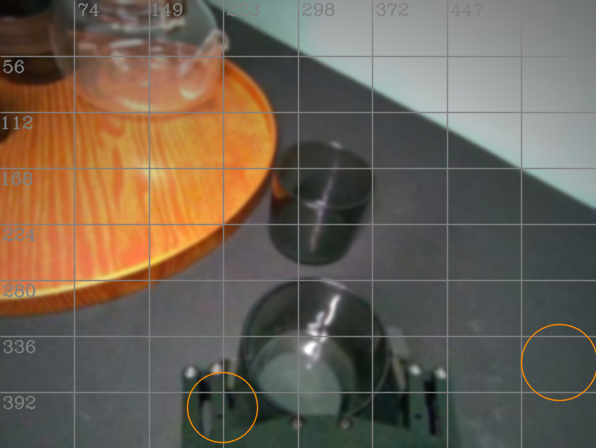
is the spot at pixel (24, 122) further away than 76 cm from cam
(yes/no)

No.

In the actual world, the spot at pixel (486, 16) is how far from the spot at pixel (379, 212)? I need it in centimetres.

20.3 cm.

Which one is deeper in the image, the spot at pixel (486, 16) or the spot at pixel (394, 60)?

The spot at pixel (394, 60).

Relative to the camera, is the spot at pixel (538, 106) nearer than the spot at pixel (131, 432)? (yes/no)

No.

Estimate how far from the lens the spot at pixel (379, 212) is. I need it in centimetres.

29.7 cm.

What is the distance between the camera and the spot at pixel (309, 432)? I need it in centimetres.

11.9 cm.

